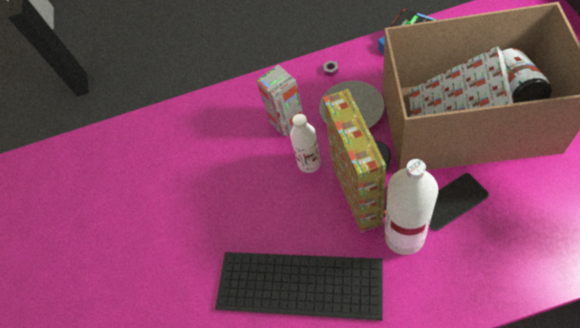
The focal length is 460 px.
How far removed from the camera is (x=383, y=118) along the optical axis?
3.885ft

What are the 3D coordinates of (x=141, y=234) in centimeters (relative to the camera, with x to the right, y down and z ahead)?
(-36.4, 17.4, 112.1)

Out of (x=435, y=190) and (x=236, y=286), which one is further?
(x=236, y=286)

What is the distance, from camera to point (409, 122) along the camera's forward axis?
918 millimetres

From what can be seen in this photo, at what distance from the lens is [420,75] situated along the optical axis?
1181 millimetres

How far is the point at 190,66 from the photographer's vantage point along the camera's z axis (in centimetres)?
263.0

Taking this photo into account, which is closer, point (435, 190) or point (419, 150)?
point (435, 190)

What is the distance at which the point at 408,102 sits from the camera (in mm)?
1194

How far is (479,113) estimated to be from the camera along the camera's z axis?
90.4 cm

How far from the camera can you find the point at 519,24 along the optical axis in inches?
41.19

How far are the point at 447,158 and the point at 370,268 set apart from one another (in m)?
0.315

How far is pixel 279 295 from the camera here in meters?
0.978

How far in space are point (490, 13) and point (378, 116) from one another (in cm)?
34.3

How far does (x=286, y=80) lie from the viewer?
1.071 meters

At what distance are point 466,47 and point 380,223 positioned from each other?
47.8 centimetres

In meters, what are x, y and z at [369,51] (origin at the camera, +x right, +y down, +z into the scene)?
(0.227, -0.320, 1.307)

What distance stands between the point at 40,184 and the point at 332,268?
83.4 cm

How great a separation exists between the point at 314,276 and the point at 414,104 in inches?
19.56

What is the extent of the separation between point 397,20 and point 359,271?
70.3 centimetres

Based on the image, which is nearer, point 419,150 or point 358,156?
point 358,156

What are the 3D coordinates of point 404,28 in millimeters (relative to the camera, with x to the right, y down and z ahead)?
(260, -309, 1040)
